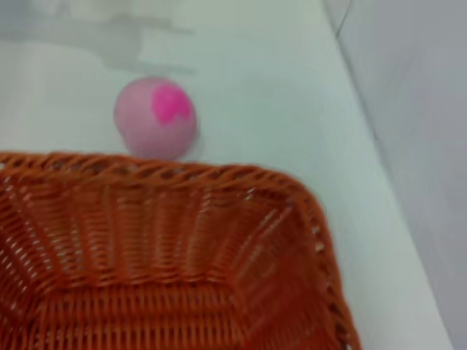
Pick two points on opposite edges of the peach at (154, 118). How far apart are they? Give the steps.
Actual size ≈ 6.6 cm
Opposite edges: (114, 118), (196, 118)
Size in pixels = 196 − 114 = 82 px
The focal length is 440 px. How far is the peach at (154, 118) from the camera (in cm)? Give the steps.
Depth = focal length × actual size ÷ size in pixels = 440 × 6.6 ÷ 82 = 35.4 cm
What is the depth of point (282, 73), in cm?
48.7
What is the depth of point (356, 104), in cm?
47.6
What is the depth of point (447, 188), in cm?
33.8
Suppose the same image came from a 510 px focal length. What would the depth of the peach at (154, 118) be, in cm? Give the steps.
Depth = focal length × actual size ÷ size in pixels = 510 × 6.6 ÷ 82 = 41.0 cm
